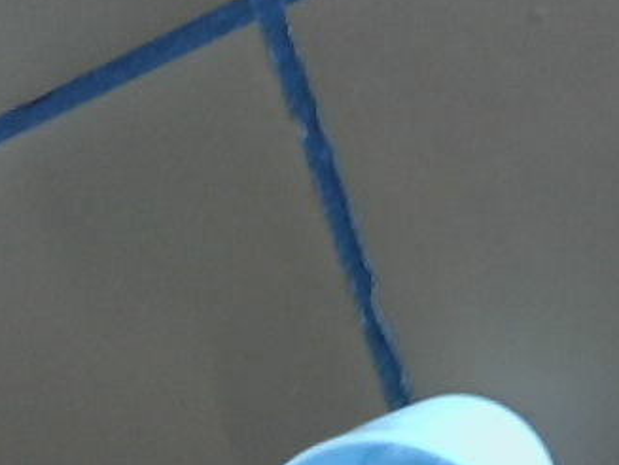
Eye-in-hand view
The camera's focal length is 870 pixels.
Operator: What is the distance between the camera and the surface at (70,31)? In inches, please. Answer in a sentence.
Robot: The surface at (70,31) lies at roughly 12.4 in from the camera.
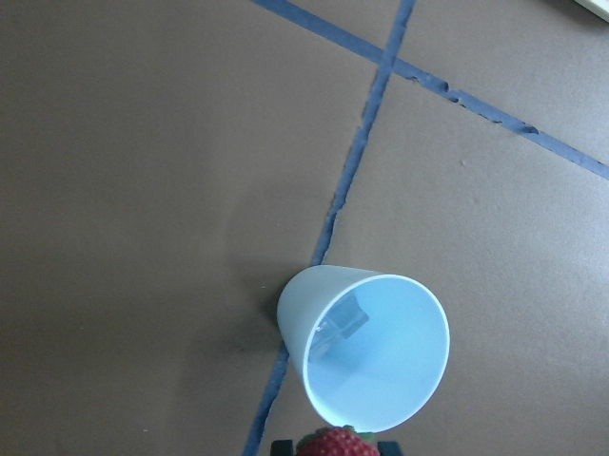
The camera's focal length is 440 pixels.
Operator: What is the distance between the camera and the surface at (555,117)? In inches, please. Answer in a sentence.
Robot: The surface at (555,117) lies at roughly 13.1 in from the camera.
